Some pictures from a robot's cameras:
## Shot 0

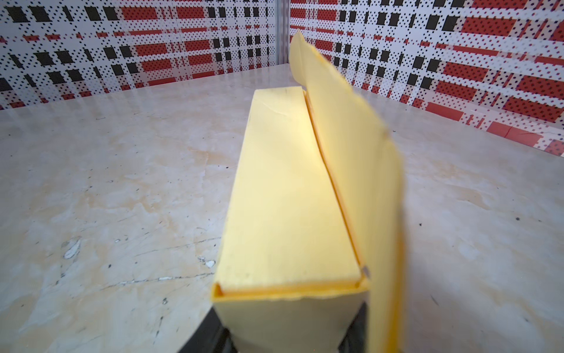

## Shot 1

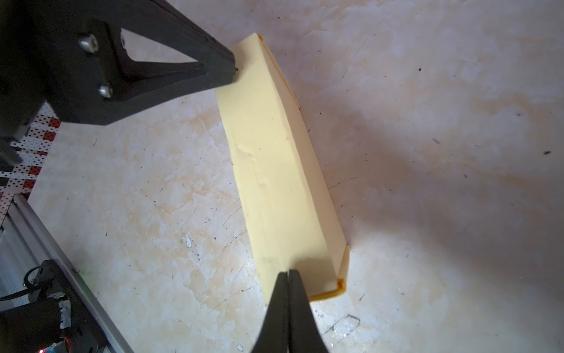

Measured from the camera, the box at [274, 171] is 110 millimetres away.
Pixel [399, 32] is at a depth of 197 millimetres.
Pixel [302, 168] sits 106 millimetres from the camera.
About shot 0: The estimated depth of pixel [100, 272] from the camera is 153 millimetres.
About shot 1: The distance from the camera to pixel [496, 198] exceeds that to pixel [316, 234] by 57 millimetres.
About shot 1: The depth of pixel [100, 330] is 283 millimetres.
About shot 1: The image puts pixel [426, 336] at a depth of 157 millimetres.
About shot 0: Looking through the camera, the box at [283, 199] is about 74 millimetres away.
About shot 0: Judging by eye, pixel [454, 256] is 168 millimetres from the camera.
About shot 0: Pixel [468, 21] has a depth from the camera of 354 millimetres.
